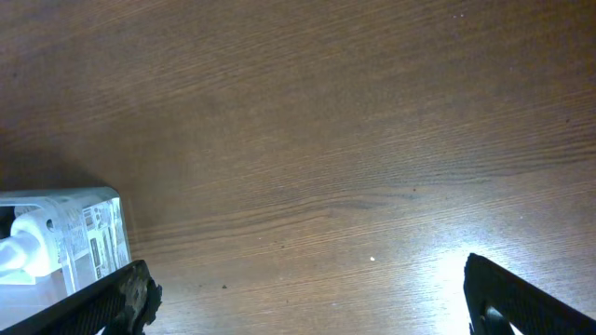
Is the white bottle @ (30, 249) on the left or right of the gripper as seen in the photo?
Left
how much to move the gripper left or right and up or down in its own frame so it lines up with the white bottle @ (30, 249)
Left by 24.0 cm; down by 11.0 cm
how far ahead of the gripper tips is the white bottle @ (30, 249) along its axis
Approx. 14.1 cm
